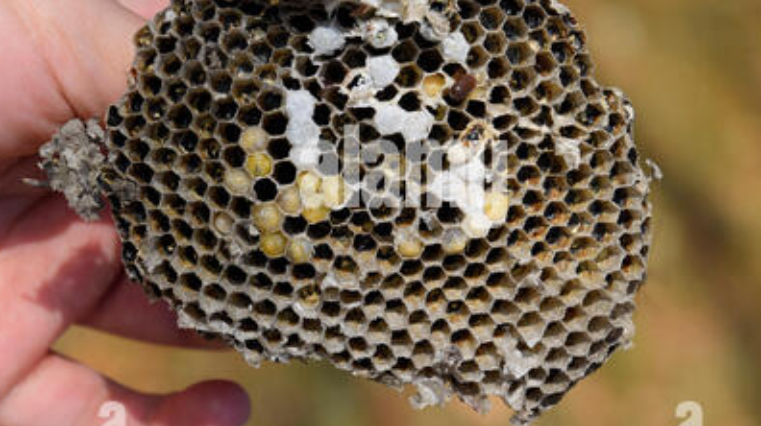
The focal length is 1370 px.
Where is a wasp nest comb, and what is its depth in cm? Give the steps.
Location: (383, 175)
Edges: (135, 77), (642, 273)
Size in the image = sqrt((642 - 135)^2 + (273 - 77)^2) = 544 px
True size ≈ 11.5 cm
Distance = focal length * true size / size in the image = 1370 * 11.5 / 544 = 29.0 cm
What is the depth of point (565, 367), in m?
0.30
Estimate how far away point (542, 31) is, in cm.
28.7
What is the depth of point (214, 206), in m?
0.29
